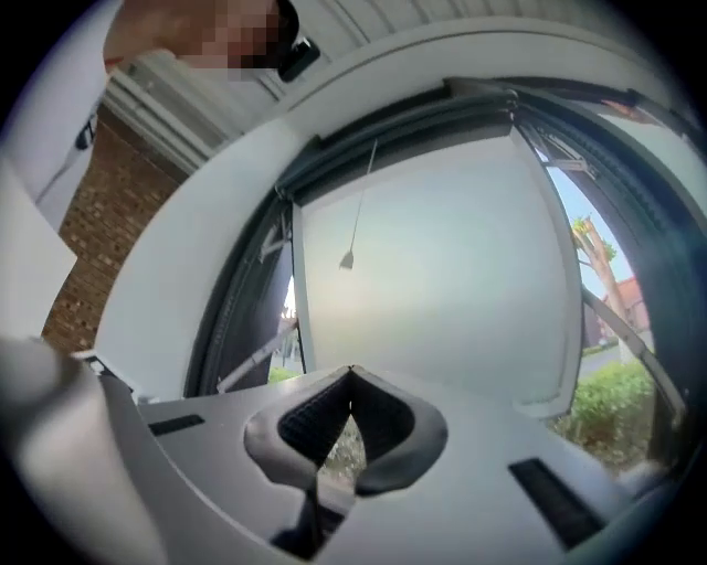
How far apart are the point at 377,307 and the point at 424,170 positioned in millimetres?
425

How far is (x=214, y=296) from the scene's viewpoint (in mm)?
376

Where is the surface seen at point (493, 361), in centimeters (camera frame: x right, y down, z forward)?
(32.5, 17.7, 29.7)

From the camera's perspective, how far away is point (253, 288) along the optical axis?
1.469 ft

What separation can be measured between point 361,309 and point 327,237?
0.903ft

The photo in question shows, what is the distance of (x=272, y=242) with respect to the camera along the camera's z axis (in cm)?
51.9

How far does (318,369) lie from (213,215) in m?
0.625

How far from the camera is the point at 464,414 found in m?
0.306

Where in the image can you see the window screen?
(442, 254)

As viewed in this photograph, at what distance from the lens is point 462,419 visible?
1.000 ft

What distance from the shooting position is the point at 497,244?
1.025 ft

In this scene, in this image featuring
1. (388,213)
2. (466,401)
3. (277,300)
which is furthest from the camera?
(277,300)

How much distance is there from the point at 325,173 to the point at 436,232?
1.321 feet

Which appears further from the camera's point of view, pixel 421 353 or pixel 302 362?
pixel 302 362

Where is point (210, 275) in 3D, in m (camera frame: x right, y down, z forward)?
(-0.409, -0.027, 0.396)

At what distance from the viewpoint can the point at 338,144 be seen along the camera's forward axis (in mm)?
430

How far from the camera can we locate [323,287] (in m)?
0.558

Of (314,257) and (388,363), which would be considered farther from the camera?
(314,257)
